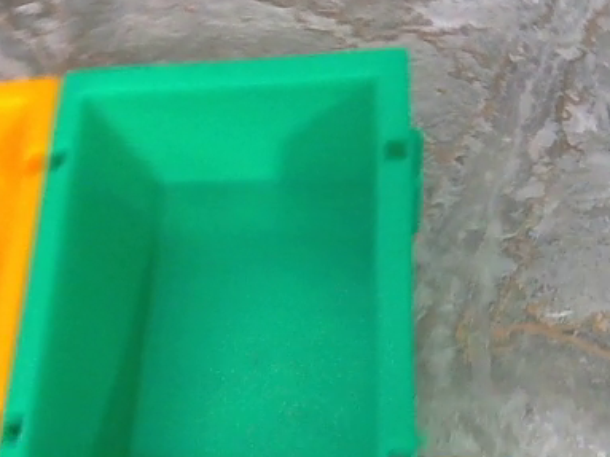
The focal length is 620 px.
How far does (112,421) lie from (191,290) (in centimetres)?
6.3

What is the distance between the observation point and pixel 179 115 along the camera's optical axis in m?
0.223

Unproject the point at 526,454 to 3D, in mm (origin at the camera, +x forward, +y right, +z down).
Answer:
(226, 78, 81)

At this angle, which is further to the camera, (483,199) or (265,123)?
(483,199)

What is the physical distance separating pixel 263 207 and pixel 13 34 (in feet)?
0.602

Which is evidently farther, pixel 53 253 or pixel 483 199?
pixel 483 199

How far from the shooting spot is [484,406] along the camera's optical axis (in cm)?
23.4

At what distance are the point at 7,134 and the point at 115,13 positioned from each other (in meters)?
0.115

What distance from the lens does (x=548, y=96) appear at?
0.886 feet

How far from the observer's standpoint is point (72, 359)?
0.654 ft

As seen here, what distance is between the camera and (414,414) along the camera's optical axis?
16.3 cm

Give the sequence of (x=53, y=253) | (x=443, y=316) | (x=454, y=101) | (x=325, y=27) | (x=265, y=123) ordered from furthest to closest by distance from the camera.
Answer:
1. (x=325, y=27)
2. (x=454, y=101)
3. (x=443, y=316)
4. (x=265, y=123)
5. (x=53, y=253)

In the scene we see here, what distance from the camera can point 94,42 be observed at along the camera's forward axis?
0.319 meters

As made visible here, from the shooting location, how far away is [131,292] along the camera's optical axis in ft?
0.806

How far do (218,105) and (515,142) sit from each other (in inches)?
4.94

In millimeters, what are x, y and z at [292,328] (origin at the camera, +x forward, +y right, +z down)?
(250, -6, 41)

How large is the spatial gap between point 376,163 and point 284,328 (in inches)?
3.58

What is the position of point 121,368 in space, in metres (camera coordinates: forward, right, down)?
(0.235, -0.072, 0.055)

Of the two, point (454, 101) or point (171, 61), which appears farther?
point (171, 61)

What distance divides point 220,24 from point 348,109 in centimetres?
12.7

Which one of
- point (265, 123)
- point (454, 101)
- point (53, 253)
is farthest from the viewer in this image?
point (454, 101)

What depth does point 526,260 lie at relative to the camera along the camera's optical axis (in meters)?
0.249

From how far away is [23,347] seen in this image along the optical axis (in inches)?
7.19
